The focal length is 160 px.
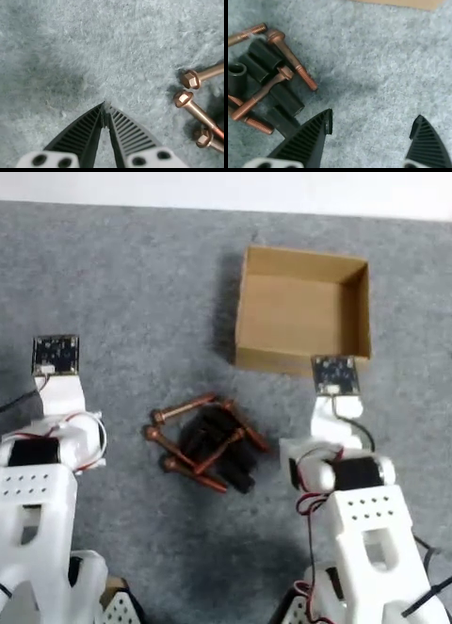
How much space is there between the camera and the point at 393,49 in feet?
0.527

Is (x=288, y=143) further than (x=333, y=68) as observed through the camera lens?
No

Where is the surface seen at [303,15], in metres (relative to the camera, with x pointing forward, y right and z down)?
(0.167, -0.043, -0.073)

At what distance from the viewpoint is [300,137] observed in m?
0.094

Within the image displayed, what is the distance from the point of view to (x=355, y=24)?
164 millimetres

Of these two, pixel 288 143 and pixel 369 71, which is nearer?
pixel 288 143

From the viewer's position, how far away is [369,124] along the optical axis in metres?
0.161

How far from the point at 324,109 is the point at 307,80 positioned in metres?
0.035

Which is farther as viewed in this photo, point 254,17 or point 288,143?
point 254,17

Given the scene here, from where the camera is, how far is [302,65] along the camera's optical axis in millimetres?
166

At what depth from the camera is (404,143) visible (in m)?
0.159

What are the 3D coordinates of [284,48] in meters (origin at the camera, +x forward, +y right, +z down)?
(0.159, -0.059, -0.036)

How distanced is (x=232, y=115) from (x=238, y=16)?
0.106m

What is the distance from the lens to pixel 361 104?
0.530ft

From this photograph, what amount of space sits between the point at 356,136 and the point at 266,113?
0.092m

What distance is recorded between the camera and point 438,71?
15.8 centimetres

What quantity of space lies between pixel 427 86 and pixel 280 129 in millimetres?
153

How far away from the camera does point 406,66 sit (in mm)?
160

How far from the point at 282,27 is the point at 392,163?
0.180m

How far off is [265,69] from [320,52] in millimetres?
57

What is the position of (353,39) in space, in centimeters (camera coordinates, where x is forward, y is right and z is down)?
(16.3, 1.0, -4.6)
